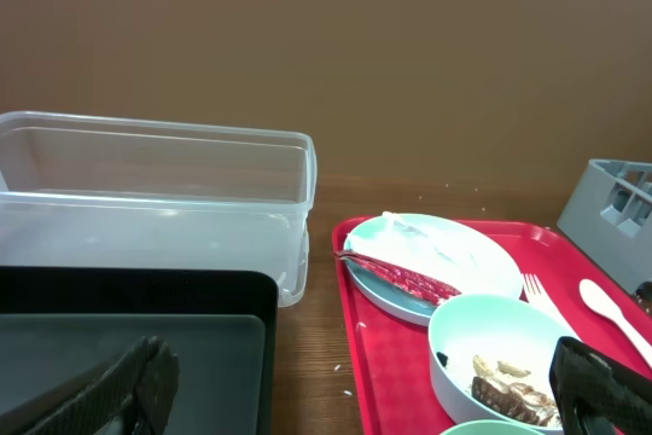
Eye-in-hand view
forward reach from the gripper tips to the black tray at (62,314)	17 cm.
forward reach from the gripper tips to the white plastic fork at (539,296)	25 cm.
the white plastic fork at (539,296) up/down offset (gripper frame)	Down: 18 cm.
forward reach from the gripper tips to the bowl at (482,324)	18 cm.
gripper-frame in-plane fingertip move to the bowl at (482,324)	Right: 10 cm, down: 15 cm.
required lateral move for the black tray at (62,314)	Left.
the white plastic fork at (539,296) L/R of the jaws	Right.
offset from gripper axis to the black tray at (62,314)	Left: 24 cm, down: 13 cm.
